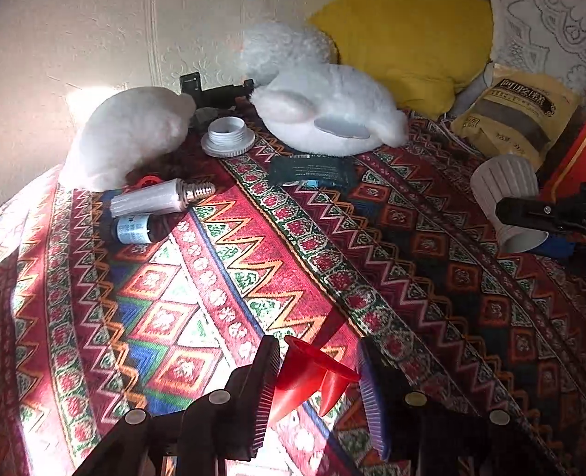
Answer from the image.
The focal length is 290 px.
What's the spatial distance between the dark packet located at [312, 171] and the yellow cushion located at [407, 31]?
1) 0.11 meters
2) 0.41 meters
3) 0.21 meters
2
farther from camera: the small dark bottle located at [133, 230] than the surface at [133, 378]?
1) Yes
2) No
1
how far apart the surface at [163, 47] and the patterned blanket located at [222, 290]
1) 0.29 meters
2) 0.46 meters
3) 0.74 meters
2
